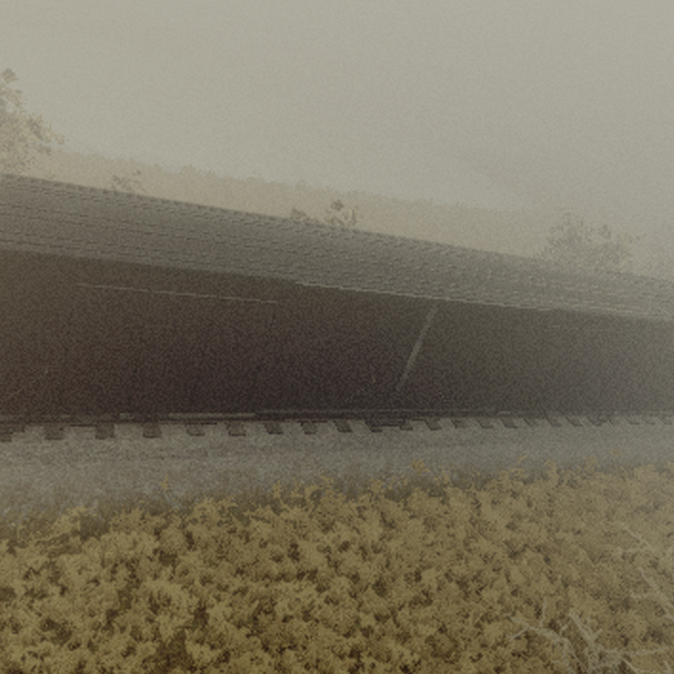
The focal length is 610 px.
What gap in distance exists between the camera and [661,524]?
1840cm

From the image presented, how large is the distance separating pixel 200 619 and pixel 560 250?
25458 millimetres

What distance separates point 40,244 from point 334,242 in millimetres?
6517

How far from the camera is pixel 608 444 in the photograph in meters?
21.2

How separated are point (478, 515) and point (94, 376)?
35.0ft

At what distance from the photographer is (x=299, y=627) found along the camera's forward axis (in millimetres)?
12063

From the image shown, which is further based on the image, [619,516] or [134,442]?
[619,516]

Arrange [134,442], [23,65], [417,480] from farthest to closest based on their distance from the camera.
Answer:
[23,65] > [417,480] > [134,442]

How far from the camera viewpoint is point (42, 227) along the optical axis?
1112 centimetres

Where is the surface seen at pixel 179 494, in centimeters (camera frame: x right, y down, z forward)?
(-348, 348, 1372)

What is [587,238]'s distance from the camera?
104ft

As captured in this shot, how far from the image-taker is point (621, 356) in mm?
19001

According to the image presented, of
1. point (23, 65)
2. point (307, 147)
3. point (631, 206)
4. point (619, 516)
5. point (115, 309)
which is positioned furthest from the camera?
point (631, 206)

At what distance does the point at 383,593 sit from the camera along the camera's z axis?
1365 cm

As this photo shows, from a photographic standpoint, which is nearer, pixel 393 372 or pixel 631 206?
pixel 393 372

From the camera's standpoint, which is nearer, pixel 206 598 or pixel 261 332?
pixel 206 598

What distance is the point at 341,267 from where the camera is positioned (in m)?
13.9

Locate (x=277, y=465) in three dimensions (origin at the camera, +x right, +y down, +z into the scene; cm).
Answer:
(-147, 318, 1525)
